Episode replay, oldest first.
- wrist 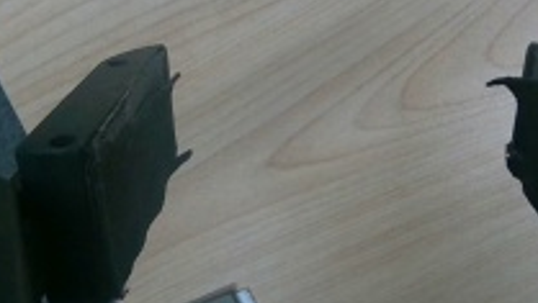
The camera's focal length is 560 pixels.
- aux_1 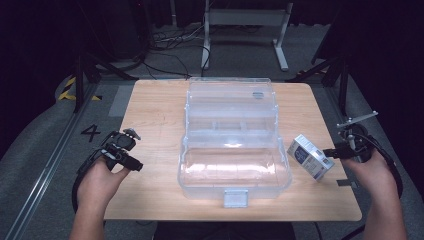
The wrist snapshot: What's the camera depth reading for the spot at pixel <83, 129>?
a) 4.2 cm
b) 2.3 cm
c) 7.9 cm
c
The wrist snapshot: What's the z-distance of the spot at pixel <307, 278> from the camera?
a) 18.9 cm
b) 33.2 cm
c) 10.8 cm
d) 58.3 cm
a
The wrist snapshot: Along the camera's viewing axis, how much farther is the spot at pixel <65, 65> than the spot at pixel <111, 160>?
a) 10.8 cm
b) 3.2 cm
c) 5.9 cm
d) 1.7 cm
a
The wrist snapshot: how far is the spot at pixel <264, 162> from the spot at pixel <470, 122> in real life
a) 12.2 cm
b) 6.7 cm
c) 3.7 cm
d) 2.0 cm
b
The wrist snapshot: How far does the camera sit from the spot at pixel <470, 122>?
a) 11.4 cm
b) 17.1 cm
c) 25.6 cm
b
